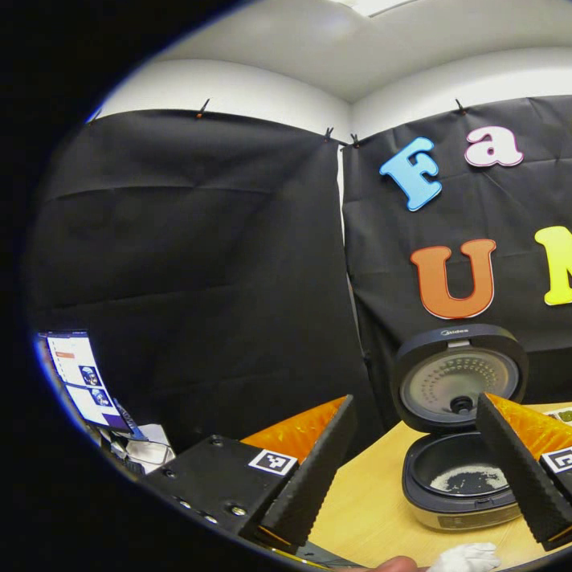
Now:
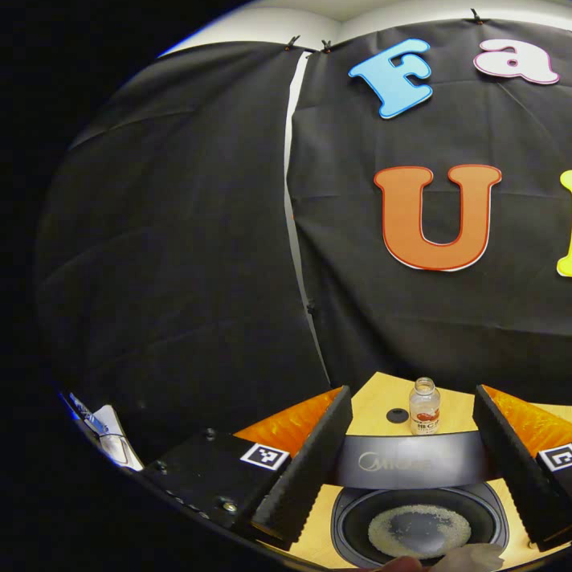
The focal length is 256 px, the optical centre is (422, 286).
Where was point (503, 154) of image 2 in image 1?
[494, 228]
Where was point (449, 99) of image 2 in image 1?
[453, 190]
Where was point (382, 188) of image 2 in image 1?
[417, 264]
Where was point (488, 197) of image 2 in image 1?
[489, 261]
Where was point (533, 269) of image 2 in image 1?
[528, 305]
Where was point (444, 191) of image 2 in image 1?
[459, 262]
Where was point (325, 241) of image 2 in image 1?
[378, 307]
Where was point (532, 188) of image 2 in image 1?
[517, 249]
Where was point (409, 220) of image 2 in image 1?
[438, 285]
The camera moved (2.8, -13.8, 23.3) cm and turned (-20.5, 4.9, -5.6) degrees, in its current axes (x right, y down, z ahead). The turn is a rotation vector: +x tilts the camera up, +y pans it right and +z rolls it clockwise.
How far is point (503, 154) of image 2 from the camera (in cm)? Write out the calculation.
In image 1: (494, 228)
Lens distortion: too large to triangulate
Depth: about 50.0 cm
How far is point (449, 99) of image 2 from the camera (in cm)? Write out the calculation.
In image 1: (453, 190)
Lens distortion: too large to triangulate
Depth: about 48.9 cm
